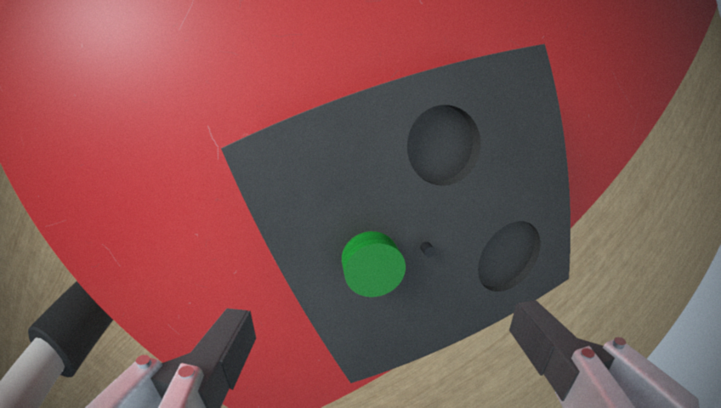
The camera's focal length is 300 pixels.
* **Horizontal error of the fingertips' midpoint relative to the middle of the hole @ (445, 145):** 69 mm
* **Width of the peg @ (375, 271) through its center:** 29 mm
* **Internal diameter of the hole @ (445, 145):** 40 mm
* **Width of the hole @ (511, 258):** 50 mm
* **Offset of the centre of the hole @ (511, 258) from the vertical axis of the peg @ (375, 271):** 91 mm
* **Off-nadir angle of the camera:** 20°
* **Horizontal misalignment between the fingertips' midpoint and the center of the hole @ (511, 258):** 96 mm
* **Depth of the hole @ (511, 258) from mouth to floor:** 7 mm
